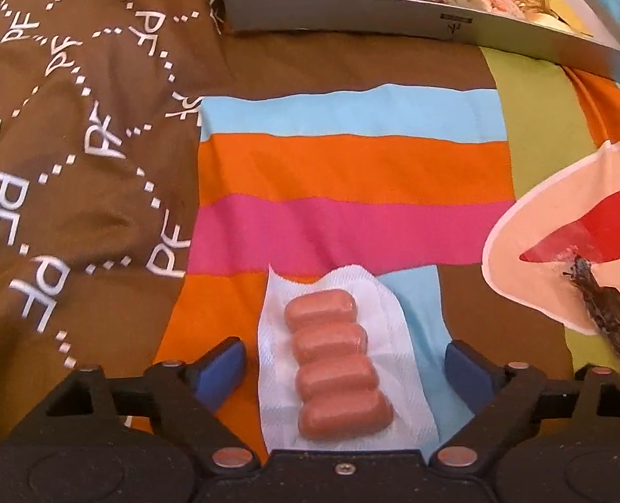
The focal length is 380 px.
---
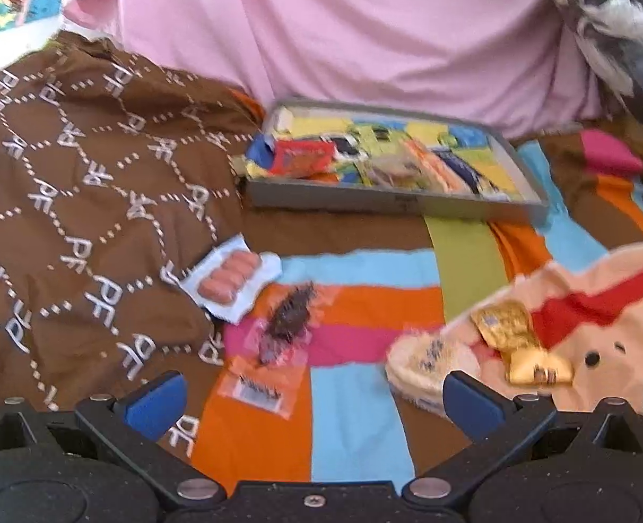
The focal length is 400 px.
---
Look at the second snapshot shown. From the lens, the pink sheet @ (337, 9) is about 52.7 cm away.
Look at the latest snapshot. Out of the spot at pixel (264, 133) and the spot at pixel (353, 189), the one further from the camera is the spot at pixel (264, 133).
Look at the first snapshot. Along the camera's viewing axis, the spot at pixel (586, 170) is 20.9 cm out.
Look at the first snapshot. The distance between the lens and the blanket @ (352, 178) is 20.0 cm.
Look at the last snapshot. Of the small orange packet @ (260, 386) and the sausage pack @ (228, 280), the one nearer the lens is the small orange packet.
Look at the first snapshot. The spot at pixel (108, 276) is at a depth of 16.3 cm.
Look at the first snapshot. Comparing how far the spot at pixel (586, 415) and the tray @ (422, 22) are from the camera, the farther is the tray @ (422, 22).
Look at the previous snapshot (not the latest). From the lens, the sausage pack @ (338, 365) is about 12.9 cm away.
